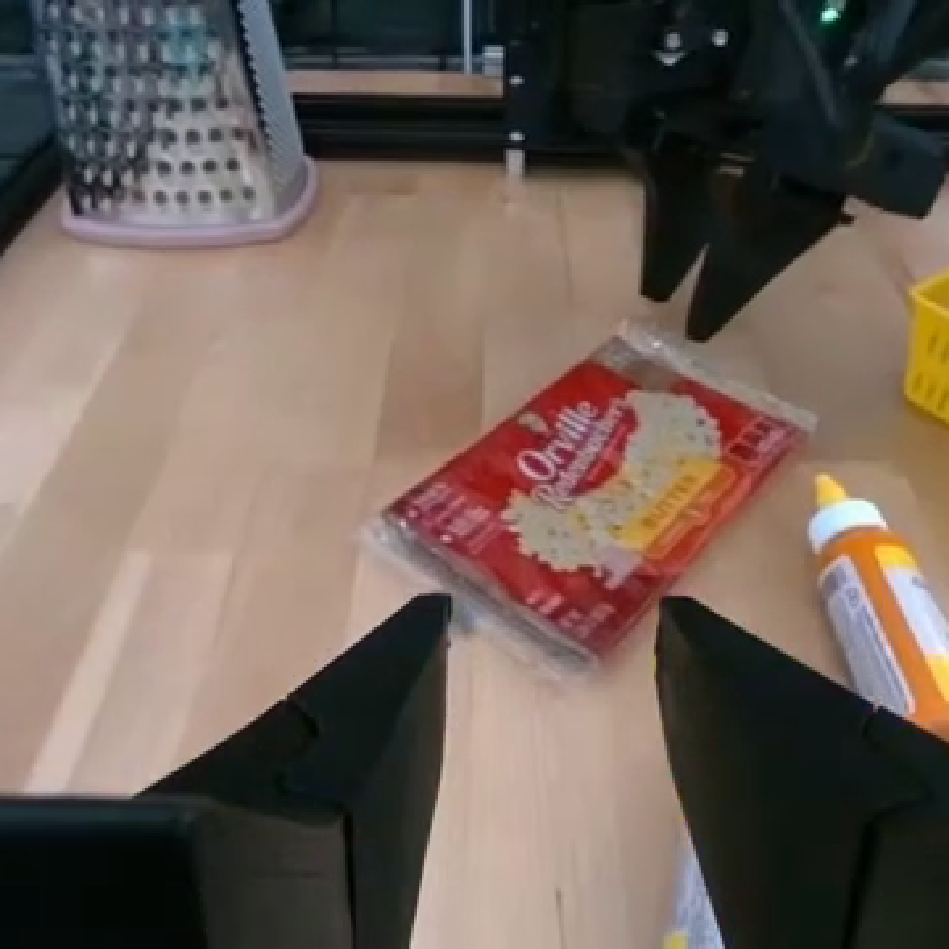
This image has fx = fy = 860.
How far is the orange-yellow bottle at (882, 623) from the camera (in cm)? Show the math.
Real span ≈ 3.3 cm
Edge pixels: (842, 645), (933, 596)
Span in the image = √((933 − 842)² + (645 − 596)²) = 103 px
Depth = focal length × real span ÷ span in the image = 860 × 3.3 ÷ 103 = 27.6 cm
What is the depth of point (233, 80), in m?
0.47
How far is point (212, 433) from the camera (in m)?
0.39
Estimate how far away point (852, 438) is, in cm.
39.2
